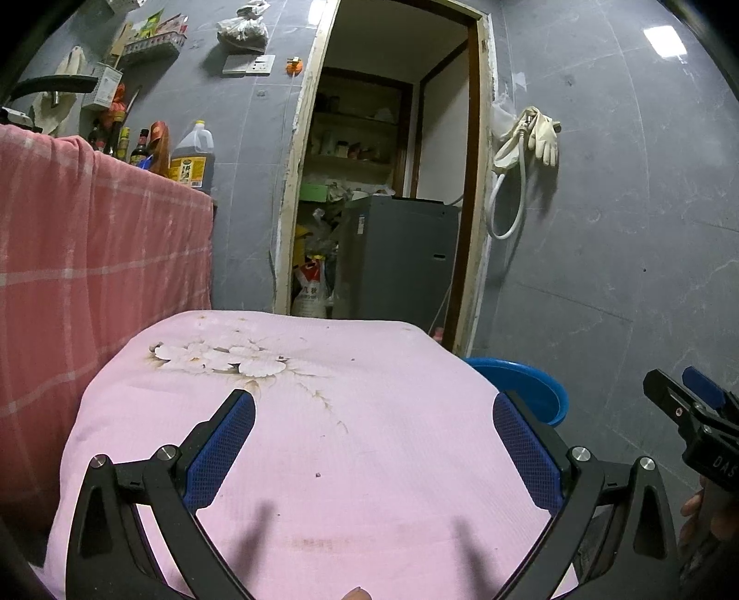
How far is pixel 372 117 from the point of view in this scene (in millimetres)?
1890

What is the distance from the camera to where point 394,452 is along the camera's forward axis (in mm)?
183

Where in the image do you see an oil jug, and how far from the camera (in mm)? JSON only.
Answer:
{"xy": [192, 159], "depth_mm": 591}

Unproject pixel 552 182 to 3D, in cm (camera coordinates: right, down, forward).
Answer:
(63.2, -45.0, 76.4)

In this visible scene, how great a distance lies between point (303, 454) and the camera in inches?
6.62

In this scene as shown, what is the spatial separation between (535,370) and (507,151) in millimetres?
756

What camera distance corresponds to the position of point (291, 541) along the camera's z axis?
0.350ft

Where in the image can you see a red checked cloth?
(93, 259)

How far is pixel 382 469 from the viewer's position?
0.17m

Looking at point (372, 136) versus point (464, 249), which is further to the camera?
point (372, 136)

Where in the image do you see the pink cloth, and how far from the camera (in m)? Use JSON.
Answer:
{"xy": [324, 439], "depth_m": 0.185}

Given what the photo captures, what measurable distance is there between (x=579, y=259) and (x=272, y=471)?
3.038 feet

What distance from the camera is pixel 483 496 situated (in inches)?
5.77

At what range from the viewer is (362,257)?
130.3cm

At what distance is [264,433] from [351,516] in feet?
0.29

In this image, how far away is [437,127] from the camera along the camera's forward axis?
158.8cm

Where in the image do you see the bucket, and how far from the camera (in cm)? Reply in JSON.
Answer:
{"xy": [522, 386], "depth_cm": 54.7}

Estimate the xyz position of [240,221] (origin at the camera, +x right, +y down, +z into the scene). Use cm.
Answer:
(-39.1, -26.9, 76.0)

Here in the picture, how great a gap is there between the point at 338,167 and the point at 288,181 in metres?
1.38

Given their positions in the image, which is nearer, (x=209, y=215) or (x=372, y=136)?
(x=209, y=215)

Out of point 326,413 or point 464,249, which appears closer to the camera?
point 326,413
